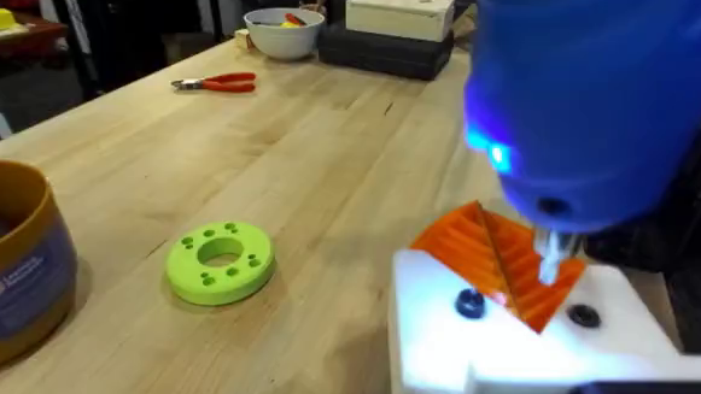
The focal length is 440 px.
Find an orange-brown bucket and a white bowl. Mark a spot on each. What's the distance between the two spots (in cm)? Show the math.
Orange-brown bucket: pixel (19, 264), depth ~ 27.8 cm
White bowl: pixel (284, 29), depth ~ 78.7 cm
Difference across the image ~ 34.8 cm
Depth difference = 78.7 - 27.8 = 50.9 cm
Straight-line distance = sqrt(difference across the image**2 + depth difference**2) = sqrt(34.8**2 + 50.9**2) = 61.7 cm
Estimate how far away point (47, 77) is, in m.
3.146
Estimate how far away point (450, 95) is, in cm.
74.2
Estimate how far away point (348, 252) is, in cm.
41.4
